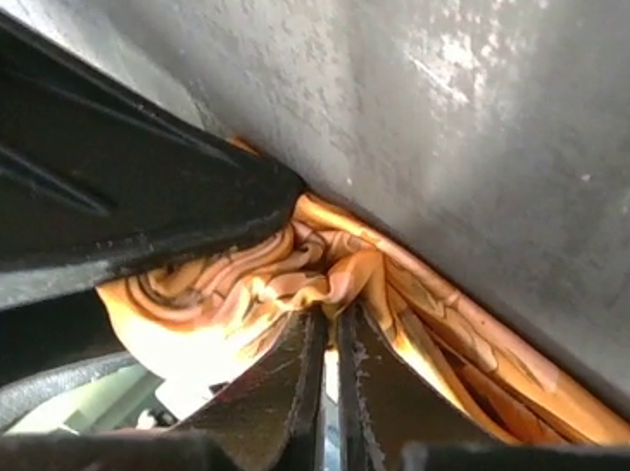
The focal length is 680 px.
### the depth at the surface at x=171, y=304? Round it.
The depth is 14 cm.

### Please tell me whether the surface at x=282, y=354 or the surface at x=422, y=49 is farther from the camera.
Farther: the surface at x=282, y=354

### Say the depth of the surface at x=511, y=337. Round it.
The surface at x=511, y=337 sits about 11 cm away.

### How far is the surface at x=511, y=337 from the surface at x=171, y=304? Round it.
It's about 7 cm.

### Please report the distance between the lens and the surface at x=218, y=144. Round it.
Estimated at 14 cm.

